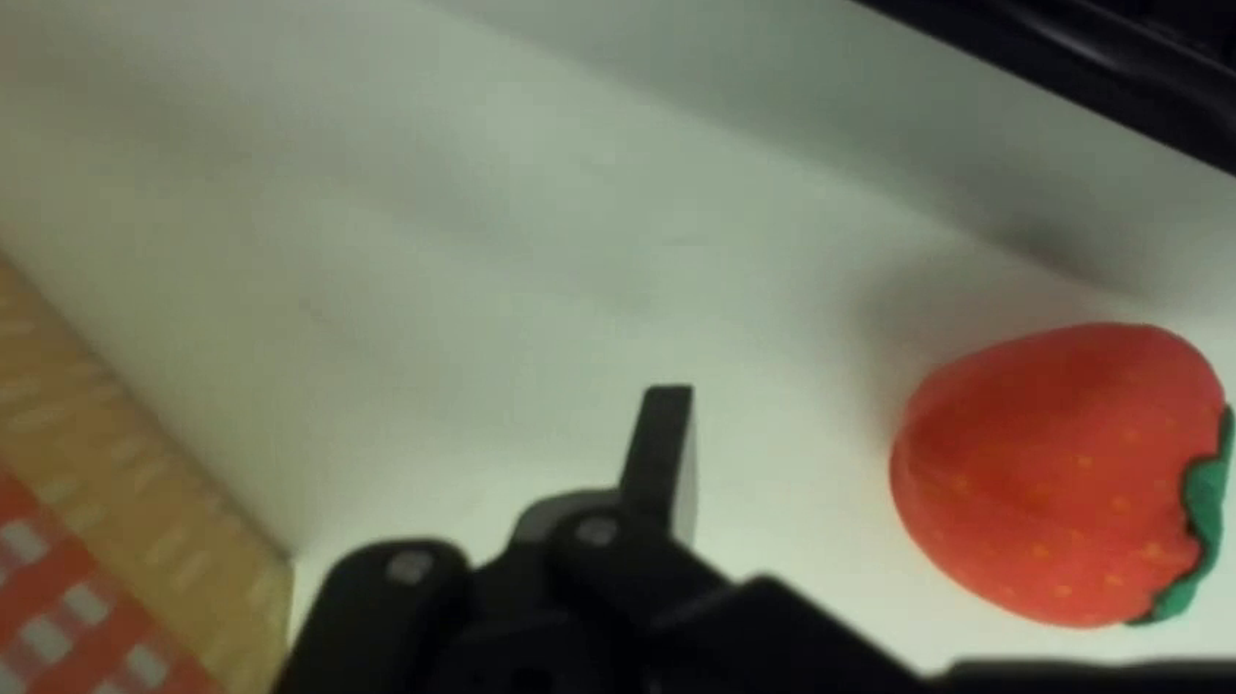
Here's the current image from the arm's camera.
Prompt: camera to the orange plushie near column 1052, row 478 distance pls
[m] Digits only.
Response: 0.162

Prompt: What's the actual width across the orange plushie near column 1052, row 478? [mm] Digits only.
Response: 51

